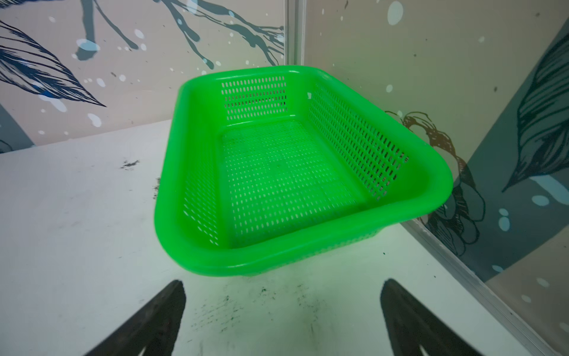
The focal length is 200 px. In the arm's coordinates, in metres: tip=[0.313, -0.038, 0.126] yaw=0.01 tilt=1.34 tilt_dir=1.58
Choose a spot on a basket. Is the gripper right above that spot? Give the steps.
Basket: pixel (172, 160)
Where the gripper would land: (285, 350)
Error right in the picture ≈ -0.109 m
Error up in the picture ≈ 0.122 m
Picture right, in the arm's axes = (cos(yaw), sin(yaw)) = (cos(0.01), sin(0.01)) = (1.000, 0.010)
Picture up, in the arm's axes = (-sin(yaw), cos(yaw)) = (-0.010, 1.000)
Move = error right * picture right + error up * picture up = -0.109 * (1.000, 0.010) + 0.122 * (-0.010, 1.000) = (-0.110, 0.121) m
Target = tip + move = (0.313, -0.038) + (-0.110, 0.121) = (0.203, 0.083) m
Distance to move = sqrt((-0.110)^2 + 0.121^2) = 0.164 m
Lined up (within 0.02 m)? 0.164 >= 0.02, so no
